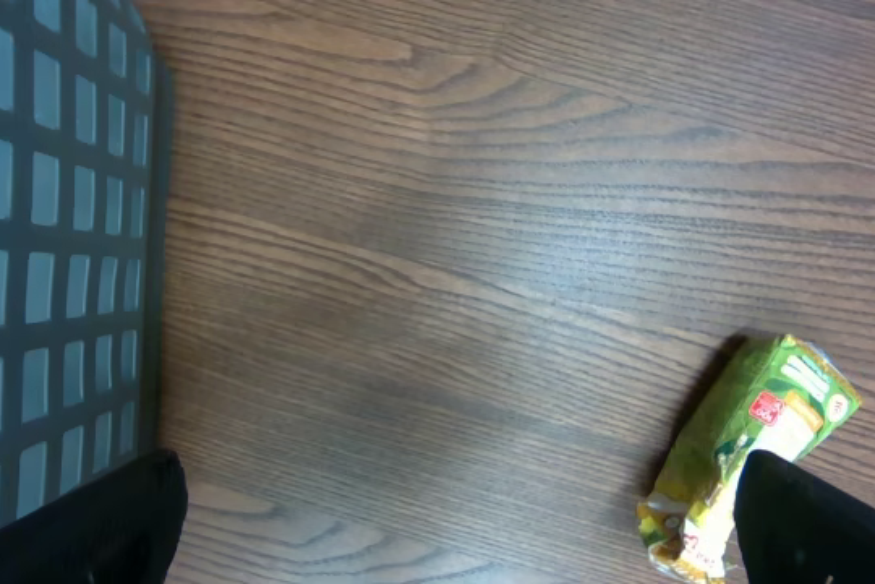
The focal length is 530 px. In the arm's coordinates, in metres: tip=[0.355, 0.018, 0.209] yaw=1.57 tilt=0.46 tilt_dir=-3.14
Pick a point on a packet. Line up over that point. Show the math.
Packet: pixel (780, 399)
Going straight down, the gripper lands at: (452, 351)
Gap right in the image ≈ 0.166 m
Gap up in the image ≈ -0.019 m
Image right, in the arm's axes = (cos(yaw), sin(yaw)) = (cos(1.57), sin(1.57)) = (0.001, 1.000)
Image up, in the arm's axes = (-sin(yaw), cos(yaw)) = (-1.000, 0.001)
Move = gap right × image right + gap up × image up = 0.166 × (0.001, 1.000) + (-0.019) × (-1.000, 0.001) = (0.019, 0.166) m
New position = tip + move = (0.355, 0.018) + (0.019, 0.166) = (0.374, 0.184) m
Distance to move = √(0.019² + 0.166²) = 0.167 m
Already lined up (within 0.02 m)? 0.167 ≥ 0.02, so no
